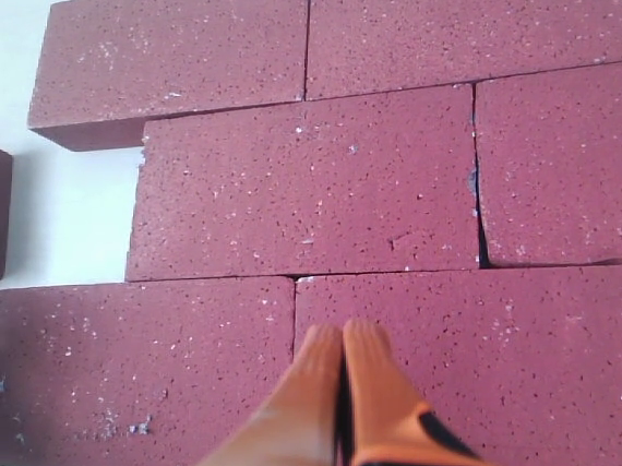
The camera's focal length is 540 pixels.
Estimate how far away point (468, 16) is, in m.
0.349
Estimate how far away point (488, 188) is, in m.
0.316
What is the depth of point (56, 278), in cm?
44.3
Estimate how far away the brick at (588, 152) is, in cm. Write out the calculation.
Actual size: about 11.4 cm
Edges: (586, 69), (591, 261)
Size in the image = sqrt((591 - 586)^2 + (261 - 69)^2) = 192 px
Distance = focal length * actual size / size in the image = 540 * 11.4 / 192 = 32.1 cm
